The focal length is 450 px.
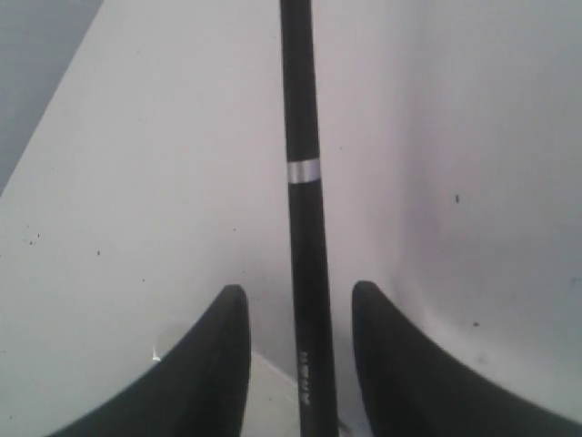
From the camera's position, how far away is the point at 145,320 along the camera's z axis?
9.43 inches

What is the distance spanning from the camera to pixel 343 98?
0.157 meters

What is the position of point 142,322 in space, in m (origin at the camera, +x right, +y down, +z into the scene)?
(-0.079, 0.067, 0.243)

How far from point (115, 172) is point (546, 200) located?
234mm

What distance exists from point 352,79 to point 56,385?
30.4cm

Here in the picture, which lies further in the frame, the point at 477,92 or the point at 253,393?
the point at 253,393

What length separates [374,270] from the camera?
0.481 feet

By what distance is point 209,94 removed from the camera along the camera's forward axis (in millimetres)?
211

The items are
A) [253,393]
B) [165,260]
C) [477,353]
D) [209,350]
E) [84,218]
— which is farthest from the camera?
[84,218]

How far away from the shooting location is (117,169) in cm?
27.2

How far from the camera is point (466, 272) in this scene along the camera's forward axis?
12.6 centimetres

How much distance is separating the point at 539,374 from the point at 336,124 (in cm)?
9.6

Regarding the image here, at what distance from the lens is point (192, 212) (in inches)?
8.56

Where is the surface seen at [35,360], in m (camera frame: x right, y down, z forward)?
(-0.198, 0.126, 0.352)

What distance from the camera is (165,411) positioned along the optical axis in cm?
6.8

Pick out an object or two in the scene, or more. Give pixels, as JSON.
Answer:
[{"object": "black handle", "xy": [304, 181]}]

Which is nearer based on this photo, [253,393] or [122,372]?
[253,393]
